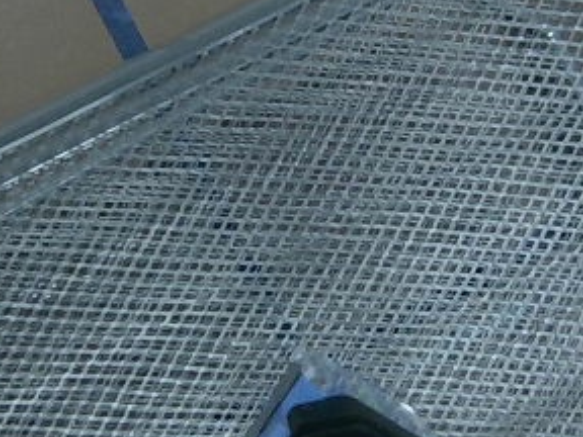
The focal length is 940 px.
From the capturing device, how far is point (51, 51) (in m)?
0.34

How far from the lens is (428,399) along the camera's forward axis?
0.32 meters

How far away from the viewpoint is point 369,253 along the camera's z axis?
0.33m

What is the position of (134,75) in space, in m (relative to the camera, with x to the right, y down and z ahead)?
(-0.032, -0.029, 0.192)

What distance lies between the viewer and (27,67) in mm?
344

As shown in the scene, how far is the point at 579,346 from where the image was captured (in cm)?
32.8

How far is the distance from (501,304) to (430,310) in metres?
0.03

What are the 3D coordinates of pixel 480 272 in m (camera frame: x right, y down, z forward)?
(0.065, 0.019, 0.325)

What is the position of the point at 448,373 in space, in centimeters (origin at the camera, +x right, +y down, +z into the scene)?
(5.3, 5.3, 32.0)

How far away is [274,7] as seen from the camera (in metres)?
0.19

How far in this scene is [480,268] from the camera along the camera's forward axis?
0.33 m

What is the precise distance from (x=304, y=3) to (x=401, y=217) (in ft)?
0.49

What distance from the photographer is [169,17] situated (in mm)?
348

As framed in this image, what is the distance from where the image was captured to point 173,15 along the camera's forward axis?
348 mm
